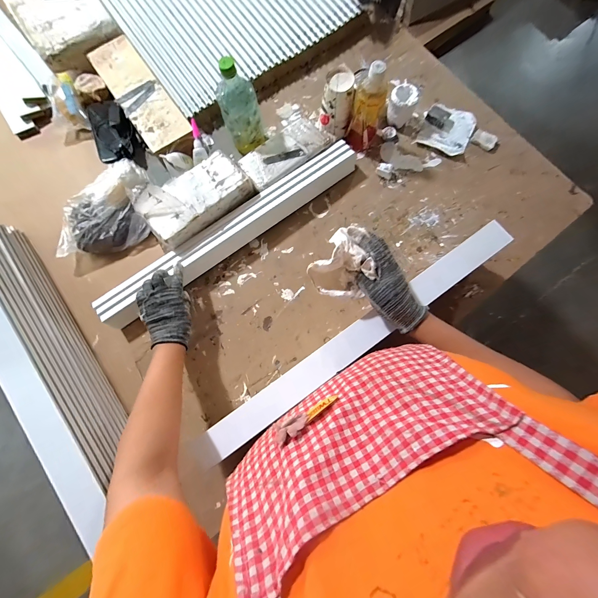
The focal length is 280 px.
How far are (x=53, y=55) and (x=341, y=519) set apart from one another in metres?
1.100

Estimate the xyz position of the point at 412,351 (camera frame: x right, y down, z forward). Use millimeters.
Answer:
(116, 53, 284)

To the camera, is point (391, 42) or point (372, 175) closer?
point (372, 175)

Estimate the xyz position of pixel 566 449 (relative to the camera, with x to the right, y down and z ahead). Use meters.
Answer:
(0.157, 0.088, 0.162)

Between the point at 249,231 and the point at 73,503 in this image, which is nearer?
the point at 73,503

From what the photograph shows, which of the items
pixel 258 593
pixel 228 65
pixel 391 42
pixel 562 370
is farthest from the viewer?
pixel 562 370

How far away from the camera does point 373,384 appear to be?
0.254 metres

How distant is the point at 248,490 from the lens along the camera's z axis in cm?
23.1

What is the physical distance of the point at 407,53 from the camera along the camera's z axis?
2.455ft

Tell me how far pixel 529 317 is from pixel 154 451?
192.9 centimetres

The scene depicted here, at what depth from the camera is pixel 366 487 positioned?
0.641 ft

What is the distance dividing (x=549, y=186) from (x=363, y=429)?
2.631 ft

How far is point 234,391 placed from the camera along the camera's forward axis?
58.4cm

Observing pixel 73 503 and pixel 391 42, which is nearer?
pixel 73 503

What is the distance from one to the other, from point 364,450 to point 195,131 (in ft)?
2.389

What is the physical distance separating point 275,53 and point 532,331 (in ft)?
5.912

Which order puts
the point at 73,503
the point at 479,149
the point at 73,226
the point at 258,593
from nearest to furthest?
1. the point at 258,593
2. the point at 73,503
3. the point at 73,226
4. the point at 479,149

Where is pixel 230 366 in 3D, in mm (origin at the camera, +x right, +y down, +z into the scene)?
(-148, 145, 598)

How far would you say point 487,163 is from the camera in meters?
0.695

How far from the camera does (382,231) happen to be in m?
0.671

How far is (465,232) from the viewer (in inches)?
25.99

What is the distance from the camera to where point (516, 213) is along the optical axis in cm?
67.4

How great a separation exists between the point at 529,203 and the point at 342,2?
718 mm
